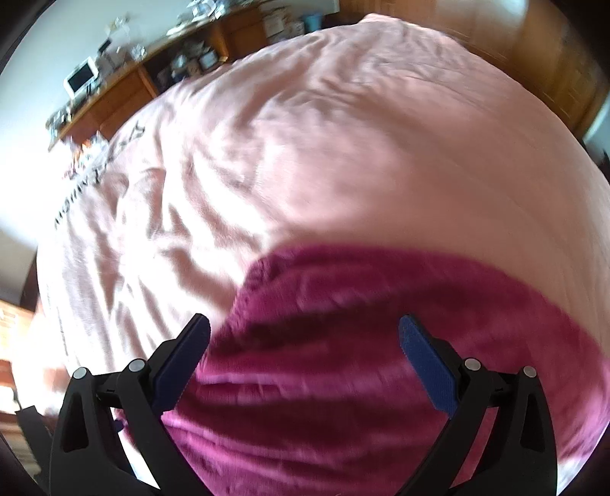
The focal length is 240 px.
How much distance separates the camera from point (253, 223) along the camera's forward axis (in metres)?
0.303

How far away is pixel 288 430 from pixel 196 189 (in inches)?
13.50

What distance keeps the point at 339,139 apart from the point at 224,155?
17.5 cm

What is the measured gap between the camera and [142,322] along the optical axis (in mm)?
287

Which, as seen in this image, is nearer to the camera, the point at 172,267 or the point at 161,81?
the point at 172,267

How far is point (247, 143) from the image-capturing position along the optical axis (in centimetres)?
32.9

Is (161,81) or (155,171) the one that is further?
(161,81)

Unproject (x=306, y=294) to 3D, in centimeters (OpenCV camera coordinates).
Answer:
(0.4, 3.8, 20.8)

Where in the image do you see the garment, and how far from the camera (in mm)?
(363, 343), 195 mm

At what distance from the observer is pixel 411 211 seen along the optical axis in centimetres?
24.9

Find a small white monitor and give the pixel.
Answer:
(81, 81)

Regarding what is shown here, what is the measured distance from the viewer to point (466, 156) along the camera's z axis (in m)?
0.299

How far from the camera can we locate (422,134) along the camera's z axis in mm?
303

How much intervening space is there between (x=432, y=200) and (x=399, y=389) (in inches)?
8.41

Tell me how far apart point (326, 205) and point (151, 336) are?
1.001ft

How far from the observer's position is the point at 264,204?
1.006 ft

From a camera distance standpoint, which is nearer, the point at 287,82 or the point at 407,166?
the point at 407,166

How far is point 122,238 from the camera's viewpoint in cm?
34.0

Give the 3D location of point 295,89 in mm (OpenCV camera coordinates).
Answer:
(-13, -302, 368)
